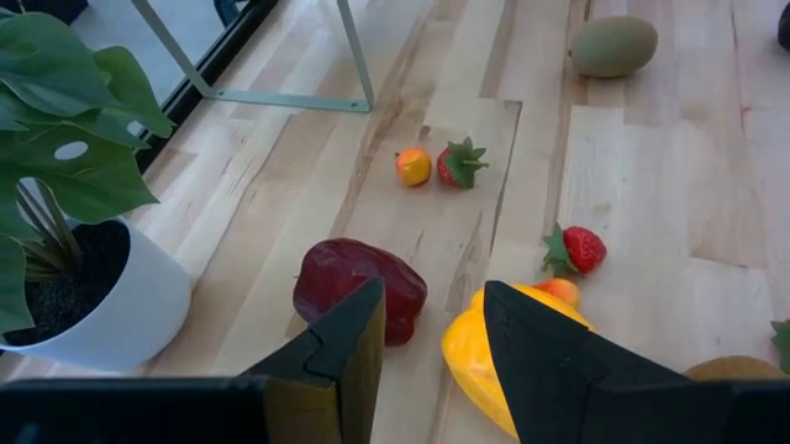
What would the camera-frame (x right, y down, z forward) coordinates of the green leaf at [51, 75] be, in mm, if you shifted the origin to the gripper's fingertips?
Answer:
(-160, -84, 61)
